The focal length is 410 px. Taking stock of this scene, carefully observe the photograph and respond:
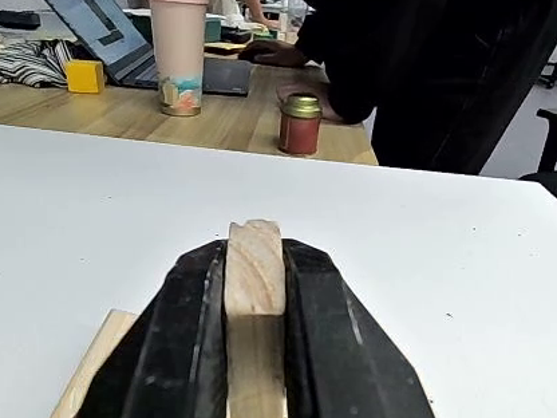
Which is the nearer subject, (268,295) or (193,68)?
(268,295)

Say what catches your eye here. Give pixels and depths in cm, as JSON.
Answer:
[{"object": "crossbar", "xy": [259, 361], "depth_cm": 8.0}]

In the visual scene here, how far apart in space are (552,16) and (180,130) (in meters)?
0.635

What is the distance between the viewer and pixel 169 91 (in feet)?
1.990

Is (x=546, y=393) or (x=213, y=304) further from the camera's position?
(x=546, y=393)

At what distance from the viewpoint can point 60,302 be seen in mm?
233

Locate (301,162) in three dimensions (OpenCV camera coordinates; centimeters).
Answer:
(2.5, -5.0, 44.7)

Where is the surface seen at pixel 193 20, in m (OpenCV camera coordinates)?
(-0.122, -0.265, 0.590)

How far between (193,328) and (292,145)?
0.474 meters

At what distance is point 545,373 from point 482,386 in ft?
0.135

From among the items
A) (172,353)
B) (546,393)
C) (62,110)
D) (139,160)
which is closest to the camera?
(172,353)

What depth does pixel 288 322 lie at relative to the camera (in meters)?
0.074

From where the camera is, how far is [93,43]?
73.1cm

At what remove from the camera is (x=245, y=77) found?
85.4cm

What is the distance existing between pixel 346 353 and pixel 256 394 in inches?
1.32

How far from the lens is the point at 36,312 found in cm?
22.3

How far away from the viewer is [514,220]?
1.239ft

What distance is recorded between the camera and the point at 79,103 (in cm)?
60.9
